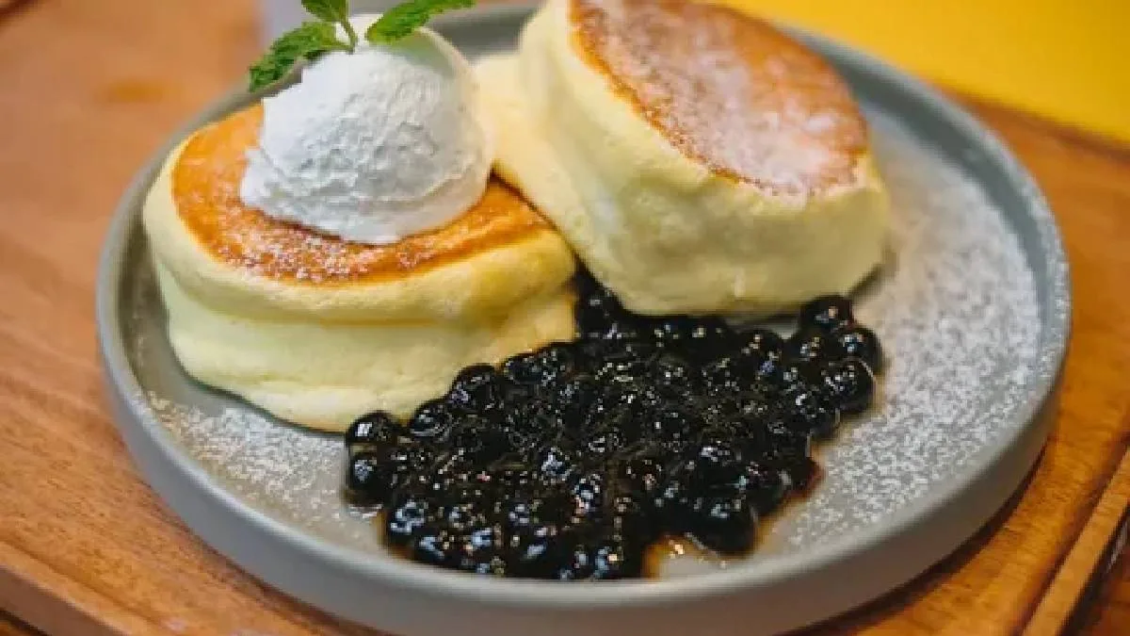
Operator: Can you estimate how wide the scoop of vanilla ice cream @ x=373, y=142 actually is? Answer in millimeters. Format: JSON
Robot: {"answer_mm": 60}
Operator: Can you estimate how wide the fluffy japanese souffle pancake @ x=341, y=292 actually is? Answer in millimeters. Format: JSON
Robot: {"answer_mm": 99}
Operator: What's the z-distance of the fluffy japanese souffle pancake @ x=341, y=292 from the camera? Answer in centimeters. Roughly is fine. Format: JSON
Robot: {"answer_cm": 46}
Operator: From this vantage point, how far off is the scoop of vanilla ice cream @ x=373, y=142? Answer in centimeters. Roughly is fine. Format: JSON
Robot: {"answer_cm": 47}
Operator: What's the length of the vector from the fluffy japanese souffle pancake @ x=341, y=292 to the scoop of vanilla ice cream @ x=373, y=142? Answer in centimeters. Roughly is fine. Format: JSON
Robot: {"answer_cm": 4}
